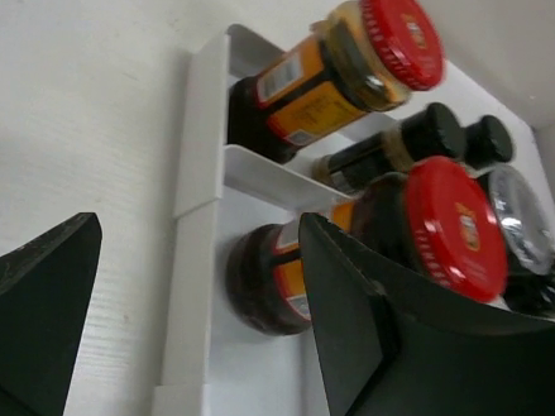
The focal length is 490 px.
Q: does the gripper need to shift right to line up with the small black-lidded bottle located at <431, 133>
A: yes
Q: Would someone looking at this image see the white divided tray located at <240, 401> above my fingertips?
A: no
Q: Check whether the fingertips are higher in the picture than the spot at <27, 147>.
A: no
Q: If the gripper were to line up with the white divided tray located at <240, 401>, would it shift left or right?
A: right
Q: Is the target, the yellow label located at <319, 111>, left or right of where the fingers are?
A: right
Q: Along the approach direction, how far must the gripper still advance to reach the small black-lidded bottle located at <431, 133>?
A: about 13.4 cm
